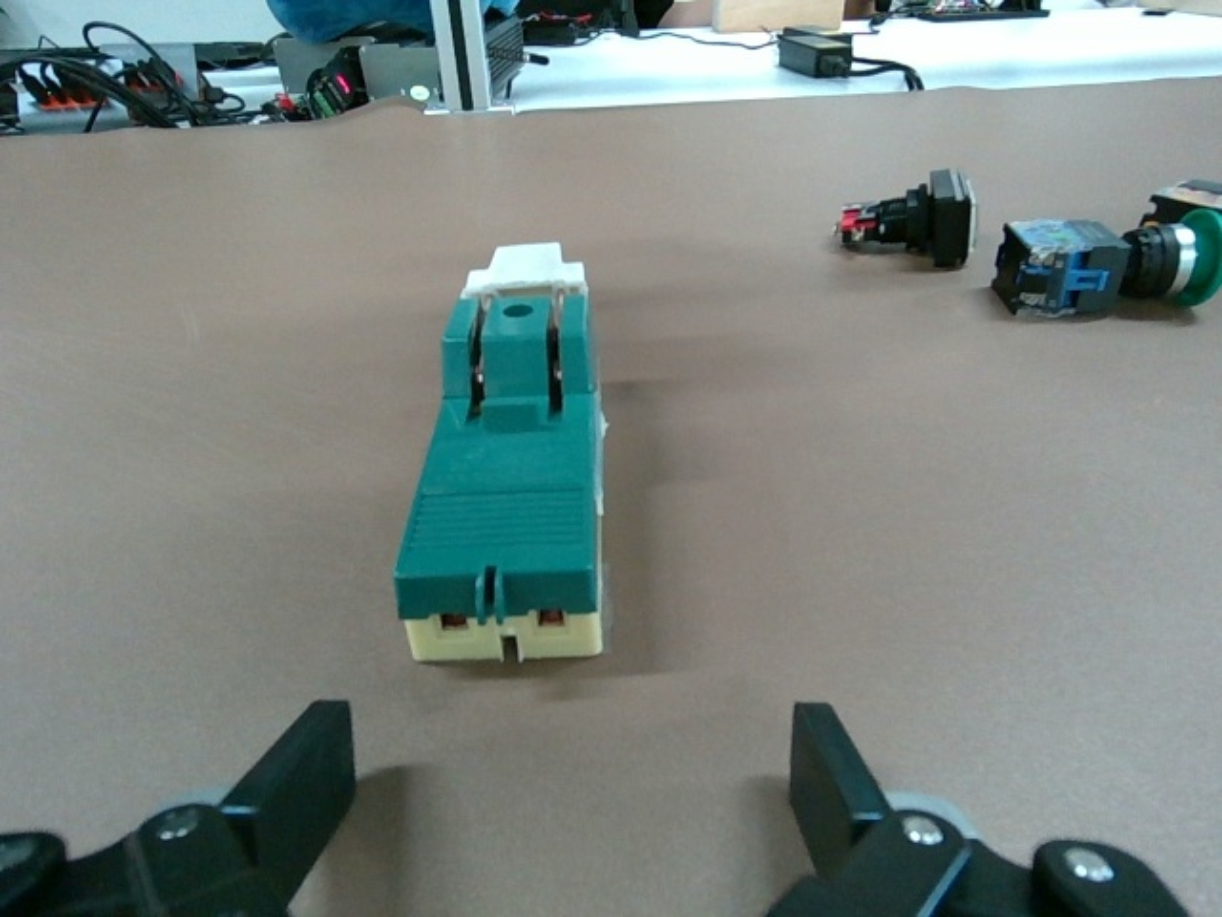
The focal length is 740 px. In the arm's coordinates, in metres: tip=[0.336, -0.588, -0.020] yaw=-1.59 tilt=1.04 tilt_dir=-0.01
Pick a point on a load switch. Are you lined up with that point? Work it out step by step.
Load switch: pixel (506, 484)
Where the gripper would land if it went straight down: (570, 746)
Gap right in the picture ≈ -0.015 m
Gap up in the picture ≈ 0.046 m
Picture right, in the arm's axes = (cos(yaw), sin(yaw)) = (cos(-1.59), sin(-1.59)) = (-0.019, -1.000)
Picture up, in the arm's axes = (-sin(yaw), cos(yaw)) = (1.000, -0.019)
Move = gap right * picture right + gap up * picture up = -0.015 * (-0.019, -1.000) + 0.046 * (1.000, -0.019) = (0.046, 0.014) m
Goal = tip + move = (0.336, -0.588) + (0.046, 0.014) = (0.382, -0.574) m
Length of the move = sqrt(0.046^2 + 0.014^2) = 0.048 m
Lined up (within 0.02 m)? 0.048 >= 0.02, so no
